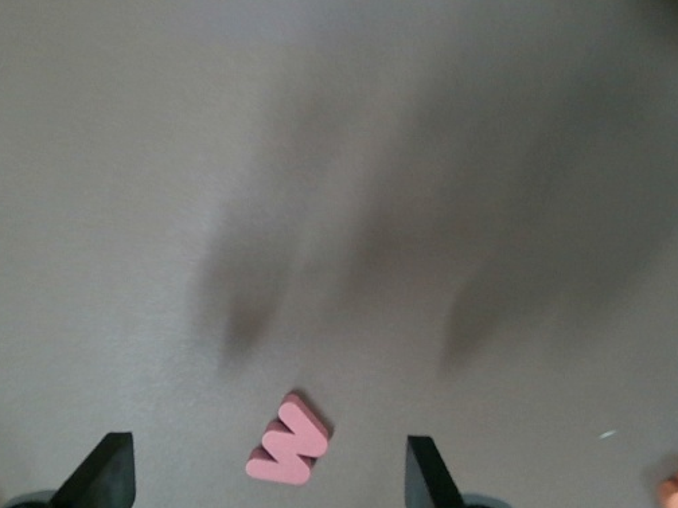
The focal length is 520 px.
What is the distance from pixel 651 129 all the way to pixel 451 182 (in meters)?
0.072

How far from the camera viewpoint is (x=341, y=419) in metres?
0.207

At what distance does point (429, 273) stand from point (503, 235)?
0.030 meters

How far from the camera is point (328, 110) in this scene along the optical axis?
7.43 inches

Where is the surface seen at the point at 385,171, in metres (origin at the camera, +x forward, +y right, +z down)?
(0.192, 0.017, -0.030)

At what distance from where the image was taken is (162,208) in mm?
194

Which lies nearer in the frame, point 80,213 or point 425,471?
point 425,471

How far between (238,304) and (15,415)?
108mm

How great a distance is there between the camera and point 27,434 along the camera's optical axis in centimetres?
20.9

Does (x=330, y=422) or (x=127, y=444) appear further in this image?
(x=330, y=422)

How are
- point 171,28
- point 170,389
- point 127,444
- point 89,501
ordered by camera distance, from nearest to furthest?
1. point 89,501
2. point 127,444
3. point 171,28
4. point 170,389

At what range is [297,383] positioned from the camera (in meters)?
0.205

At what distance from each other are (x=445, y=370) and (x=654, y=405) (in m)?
0.081

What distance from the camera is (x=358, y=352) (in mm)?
203

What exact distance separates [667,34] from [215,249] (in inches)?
6.90

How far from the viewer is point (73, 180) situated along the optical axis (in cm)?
19.3

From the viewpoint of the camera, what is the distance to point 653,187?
0.192 m

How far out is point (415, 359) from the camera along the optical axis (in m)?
0.203

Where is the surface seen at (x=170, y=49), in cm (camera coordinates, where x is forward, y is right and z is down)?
(18.6, -6.1, -7.4)

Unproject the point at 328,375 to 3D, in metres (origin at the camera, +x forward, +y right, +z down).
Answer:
(0.204, -0.004, 0.048)

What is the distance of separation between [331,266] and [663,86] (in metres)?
0.132

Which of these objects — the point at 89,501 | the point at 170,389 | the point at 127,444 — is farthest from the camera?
the point at 170,389
